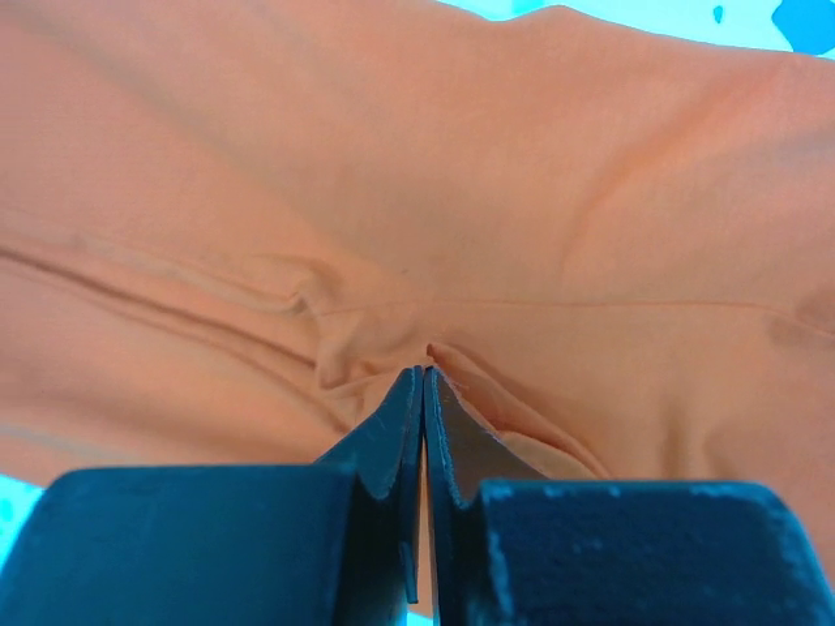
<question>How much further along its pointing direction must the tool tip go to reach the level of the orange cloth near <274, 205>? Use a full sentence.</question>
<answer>The forward offset of the orange cloth near <274, 205> from the gripper's fingertips along the approach axis is 6.6 cm.</answer>
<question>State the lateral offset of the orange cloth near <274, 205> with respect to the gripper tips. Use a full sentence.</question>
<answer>To line the gripper up with the orange cloth near <274, 205>, it needs to move 5.3 cm to the left.</answer>
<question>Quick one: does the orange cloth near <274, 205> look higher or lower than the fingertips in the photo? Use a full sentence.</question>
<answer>In the photo, the orange cloth near <274, 205> appears higher than the fingertips.</answer>
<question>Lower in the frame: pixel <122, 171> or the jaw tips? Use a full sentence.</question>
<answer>The jaw tips are lower in the frame.</answer>
